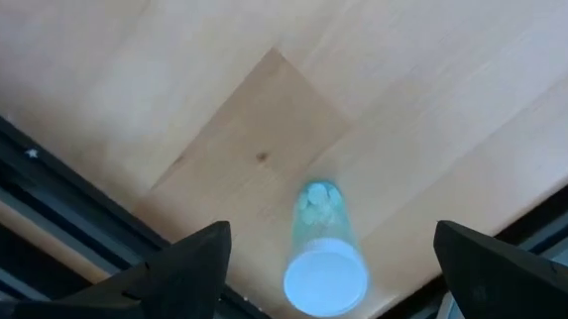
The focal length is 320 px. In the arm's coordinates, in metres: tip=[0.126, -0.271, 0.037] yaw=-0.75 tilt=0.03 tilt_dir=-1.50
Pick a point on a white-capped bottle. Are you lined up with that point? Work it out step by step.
White-capped bottle: pixel (323, 265)
Going straight down, the gripper lands at: (327, 237)
Offset right in the image ≈ -0.002 m
Offset up in the image ≈ -0.001 m
Image right, in the arm's axes = (cos(yaw), sin(yaw)) = (cos(-0.75), sin(-0.75)) = (0.732, -0.682)
Image up, in the arm's axes = (-sin(yaw), cos(yaw)) = (0.682, 0.732)
Move = offset right × image right + offset up × image up = -0.002 × (0.732, -0.682) + (-0.001) × (0.682, 0.732) = (-0.002, 0.001) m
Goal = tip + move = (0.126, -0.271) + (-0.002, 0.001) = (0.124, -0.270) m
Distance to move = √((-0.002)² + 0.001²) = 0.002 m
Lined up (within 0.02 m)? 0.002 < 0.02, so yes
